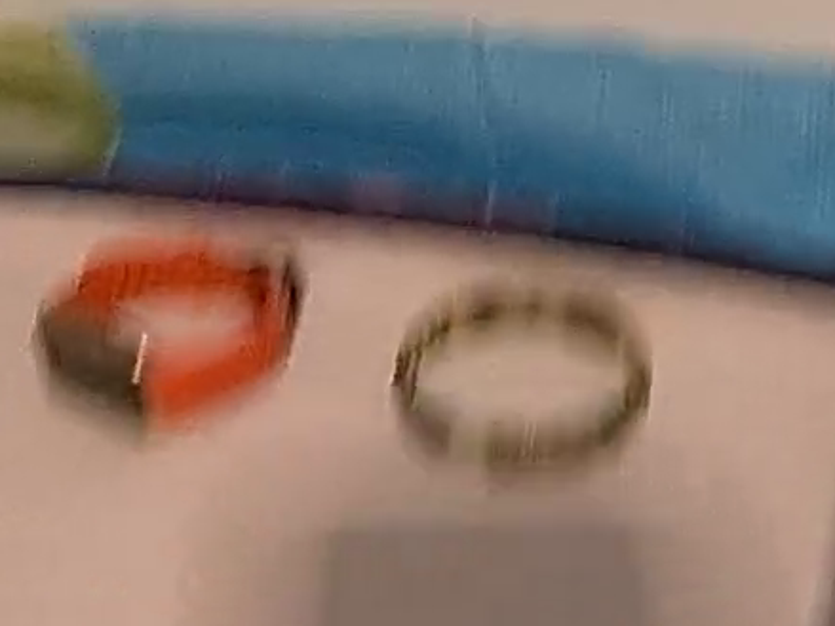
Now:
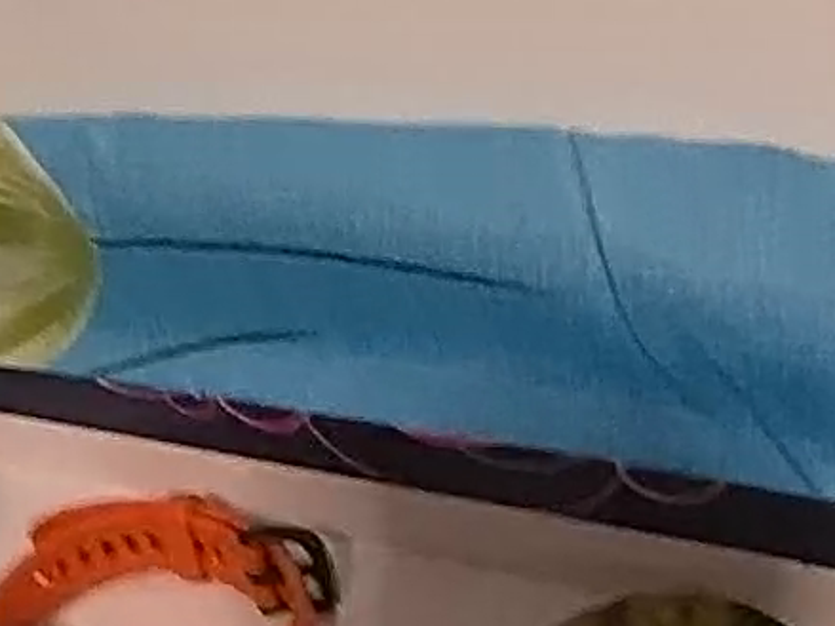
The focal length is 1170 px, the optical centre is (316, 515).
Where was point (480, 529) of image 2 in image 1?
[397, 258]
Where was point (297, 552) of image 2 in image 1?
[274, 271]
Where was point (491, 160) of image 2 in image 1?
[414, 48]
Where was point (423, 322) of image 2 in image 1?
[361, 161]
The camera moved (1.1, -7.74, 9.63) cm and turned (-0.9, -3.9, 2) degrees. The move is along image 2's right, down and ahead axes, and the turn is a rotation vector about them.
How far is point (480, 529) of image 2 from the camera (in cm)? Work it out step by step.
Match in image 1: (397, 258)
Lens distortion: small
Without the rotation = (397, 258) rotated by (0.9, 3.9, -2) degrees = (468, 233)
Parallax in y = 233 − 529 = -296 px
Pixels from centre = 233 − 515 = -282 px
Depth = (focal length × move down − pixels from centre × move ahead) / parallax = (1170 × (-7.74) − (-282) × 9.63) / (-296) = (-9055.8 − (-2715.66)) / (-296) = -6340.14 / (-296) = 21.4 cm
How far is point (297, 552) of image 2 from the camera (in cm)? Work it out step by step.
Match in image 1: (274, 271)
Lens distortion: small
Without the rotation = (274, 271) rotated by (0.9, 3.9, -2) degrees = (345, 252)
Parallax in y = 252 − 552 = -300 px
Pixels from centre = 252 − 515 = -263 px
Depth = (focal length × move down − pixels from centre × move ahead) / parallax = (1170 × (-7.74) − (-263) × 9.63) / (-300) = (-9055.8 − (-2532.69)) / (-300) = -6523.11 / (-300) = 21.7 cm
